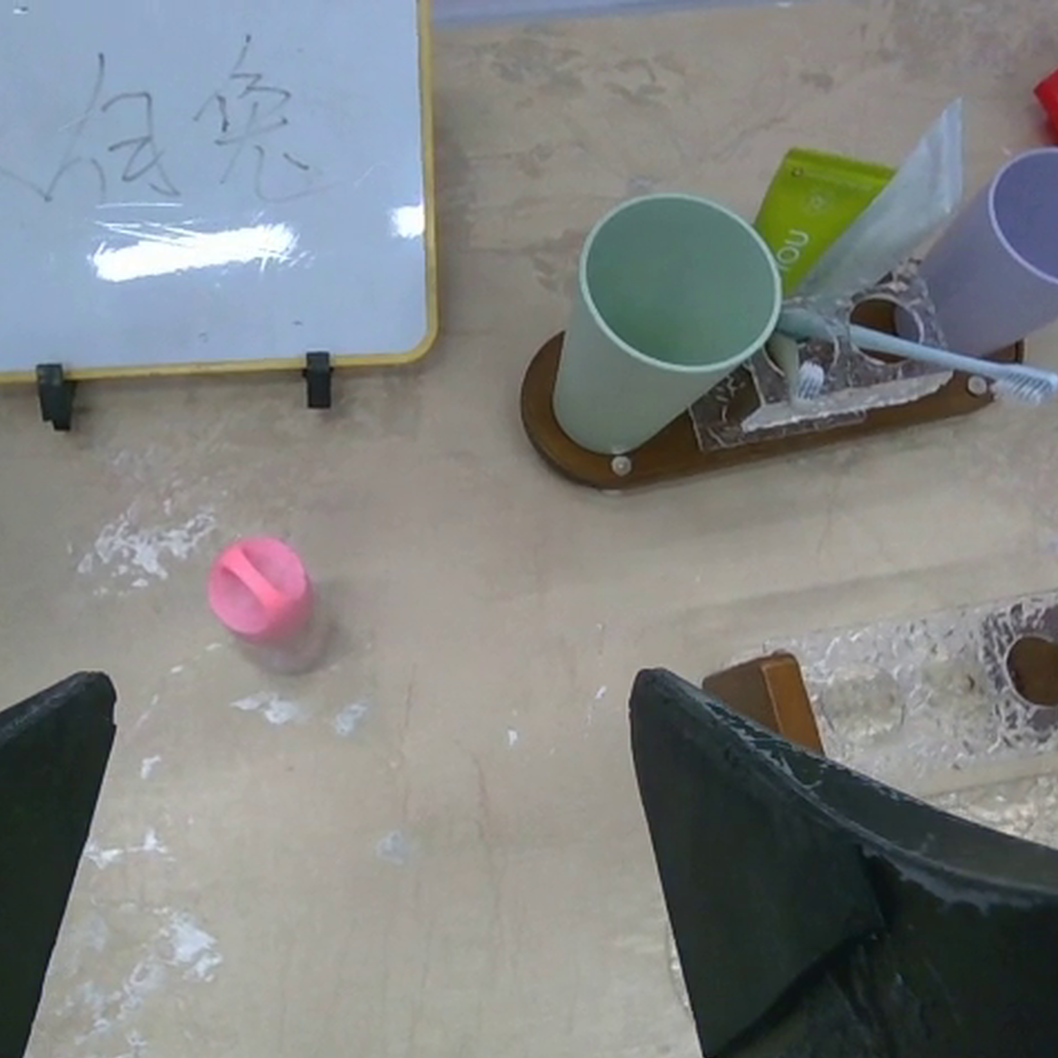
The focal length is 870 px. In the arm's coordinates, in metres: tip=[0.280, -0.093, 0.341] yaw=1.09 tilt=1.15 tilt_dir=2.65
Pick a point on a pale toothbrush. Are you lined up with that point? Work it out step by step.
Pale toothbrush: at (1025, 381)
Where the gripper would land if lowered vertically: (380, 787)
Offset right in the image: about 0.275 m
Offset up in the image: about 0.159 m
Image right, in the arm's axes = (cos(yaw), sin(yaw)) = (cos(1.09), sin(1.09)) = (0.462, 0.887)
Image up, in the arm's axes = (-sin(yaw), cos(yaw)) = (-0.887, 0.462)
Move = offset right * image right + offset up * image up = 0.275 * (0.462, 0.887) + 0.159 * (-0.887, 0.462) = (-0.014, 0.317) m
Target = tip + move = (0.280, -0.093) + (-0.014, 0.317) = (0.266, 0.224) m
Distance to move = sqrt((-0.014)^2 + 0.317^2) = 0.317 m
Lined up (within 0.02 m)? 0.317 >= 0.02, so no
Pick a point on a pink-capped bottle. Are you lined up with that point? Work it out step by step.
Pink-capped bottle: at (260, 587)
Where the gripper would land if lowered vertically: (380, 787)
Offset right in the image: about -0.048 m
Offset up in the image: about 0.070 m
Image right, in the arm's axes = (cos(yaw), sin(yaw)) = (cos(1.09), sin(1.09)) = (0.462, 0.887)
Image up, in the arm's axes = (-sin(yaw), cos(yaw)) = (-0.887, 0.462)
Move = offset right * image right + offset up * image up = -0.048 * (0.462, 0.887) + 0.070 * (-0.887, 0.462) = (-0.084, -0.010) m
Target = tip + move = (0.280, -0.093) + (-0.084, -0.010) = (0.196, -0.103) m
Distance to move = sqrt((-0.084)^2 + (-0.010)^2) = 0.085 m
Lined up (within 0.02 m)? 0.085 >= 0.02, so no
